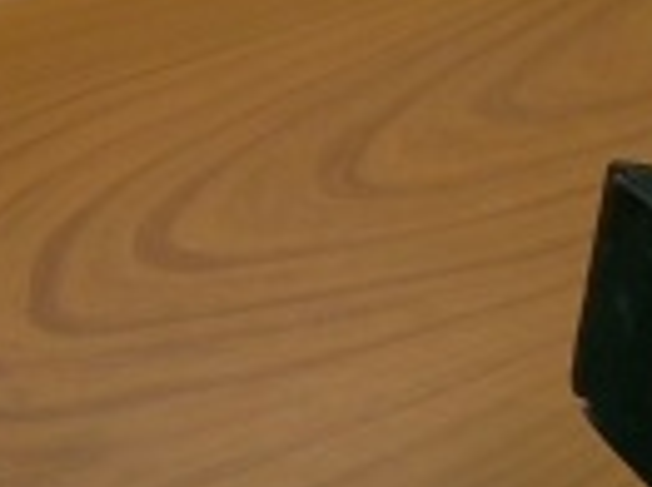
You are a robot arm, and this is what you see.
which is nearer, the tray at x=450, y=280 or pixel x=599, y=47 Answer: the tray at x=450, y=280
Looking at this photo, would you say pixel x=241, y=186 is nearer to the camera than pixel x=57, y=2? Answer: yep
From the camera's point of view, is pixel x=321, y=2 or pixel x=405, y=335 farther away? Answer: pixel x=321, y=2
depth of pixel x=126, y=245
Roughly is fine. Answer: 225 mm
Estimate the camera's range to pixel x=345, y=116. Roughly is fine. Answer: 265 mm
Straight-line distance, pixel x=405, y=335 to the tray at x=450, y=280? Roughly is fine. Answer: 19 mm
